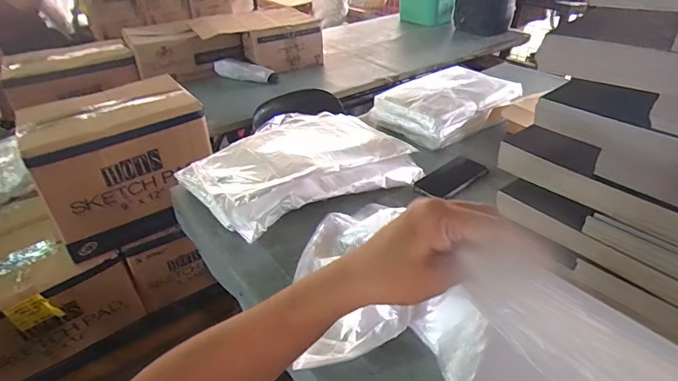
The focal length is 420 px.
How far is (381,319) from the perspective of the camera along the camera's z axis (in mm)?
577

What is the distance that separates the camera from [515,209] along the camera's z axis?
559 millimetres

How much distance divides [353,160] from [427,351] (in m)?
0.449

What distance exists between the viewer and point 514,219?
1.843ft

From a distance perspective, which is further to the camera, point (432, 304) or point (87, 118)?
point (87, 118)

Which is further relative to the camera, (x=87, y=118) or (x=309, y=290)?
(x=87, y=118)

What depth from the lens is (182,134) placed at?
4.598 feet

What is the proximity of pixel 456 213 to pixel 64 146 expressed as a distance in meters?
1.486

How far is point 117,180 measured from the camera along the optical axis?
132.3cm

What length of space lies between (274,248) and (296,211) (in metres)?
0.086

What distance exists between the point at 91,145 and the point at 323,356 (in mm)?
1120

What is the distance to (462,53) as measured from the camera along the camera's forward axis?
2253 millimetres

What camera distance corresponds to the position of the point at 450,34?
2.534 metres

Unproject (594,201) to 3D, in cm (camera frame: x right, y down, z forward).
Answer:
(28.3, 1.2, 46.7)

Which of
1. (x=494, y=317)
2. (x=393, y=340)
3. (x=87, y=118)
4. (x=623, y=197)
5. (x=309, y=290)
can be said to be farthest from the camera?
(x=87, y=118)

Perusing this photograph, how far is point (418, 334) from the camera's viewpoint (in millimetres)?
573

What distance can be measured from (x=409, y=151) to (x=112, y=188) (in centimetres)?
94.3

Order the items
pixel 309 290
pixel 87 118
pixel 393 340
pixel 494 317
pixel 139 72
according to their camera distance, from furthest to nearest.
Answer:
1. pixel 139 72
2. pixel 87 118
3. pixel 393 340
4. pixel 309 290
5. pixel 494 317

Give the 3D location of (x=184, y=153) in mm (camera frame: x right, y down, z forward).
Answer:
(-520, -124, 1414)

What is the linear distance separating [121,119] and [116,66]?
0.886 metres

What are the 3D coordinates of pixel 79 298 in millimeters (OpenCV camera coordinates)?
(-890, 370, 1444)

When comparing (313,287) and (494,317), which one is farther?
(313,287)

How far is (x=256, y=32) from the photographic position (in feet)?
6.430
